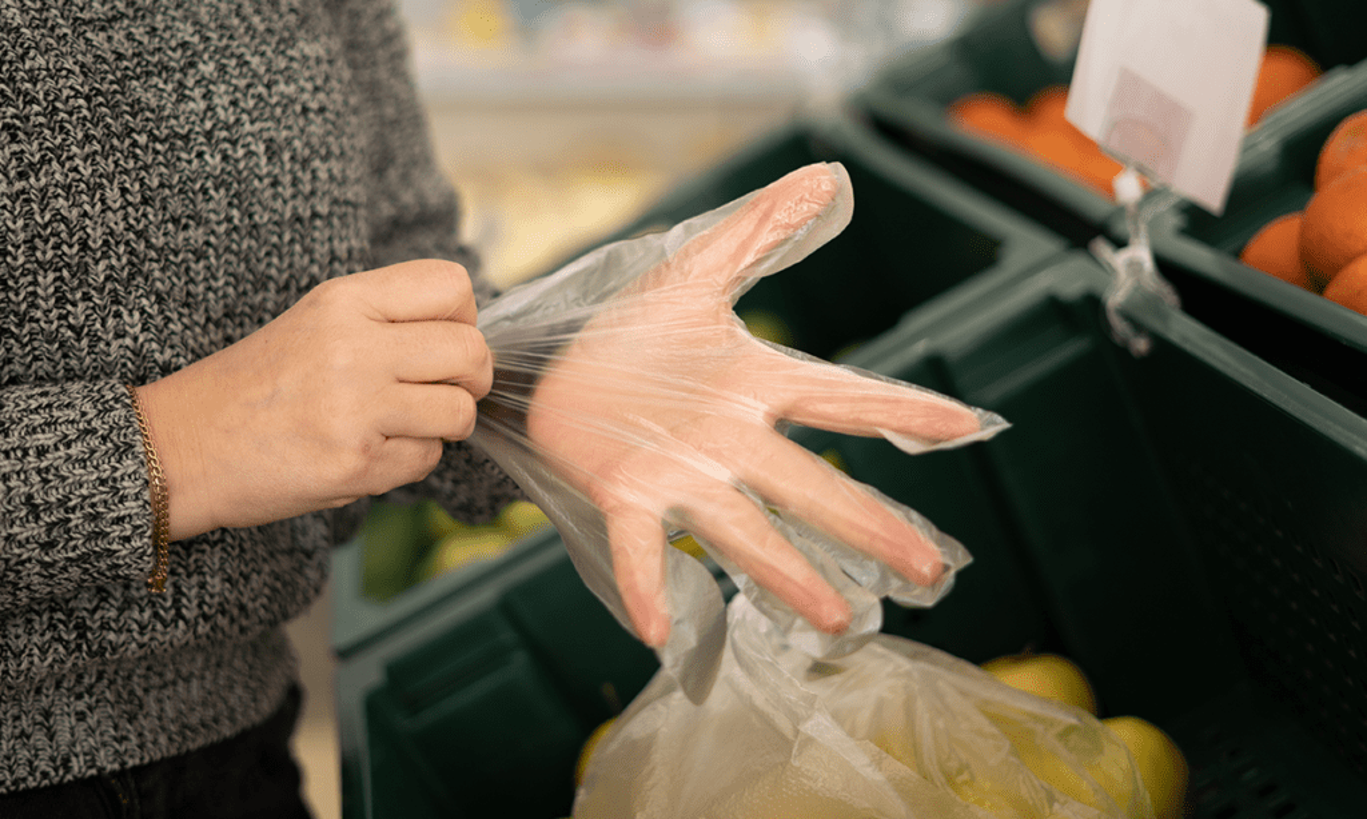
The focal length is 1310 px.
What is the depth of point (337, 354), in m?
0.451
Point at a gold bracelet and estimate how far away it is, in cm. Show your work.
Pixel: (156, 503)
Opposite edges: (136, 391), (164, 590)
Apparent size = sqrt((164 - 136)**2 + (590 - 391)**2) = 201 px
Actual size ~ 7.0 cm
Depth = focal length * actual size / apparent size = 1310 * 7.0 / 201 = 45.6 cm
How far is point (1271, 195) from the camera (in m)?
0.646
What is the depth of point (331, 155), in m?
0.531
